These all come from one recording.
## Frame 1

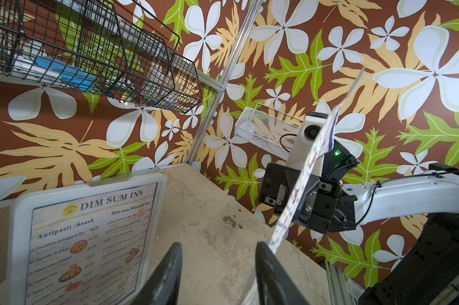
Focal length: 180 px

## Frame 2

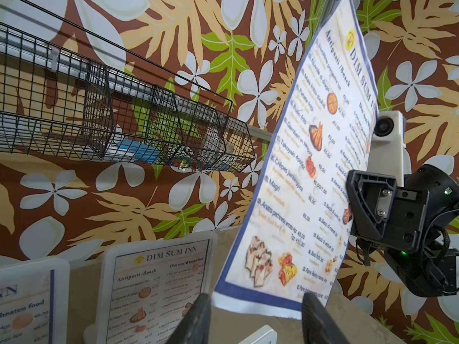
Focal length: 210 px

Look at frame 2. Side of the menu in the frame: left.
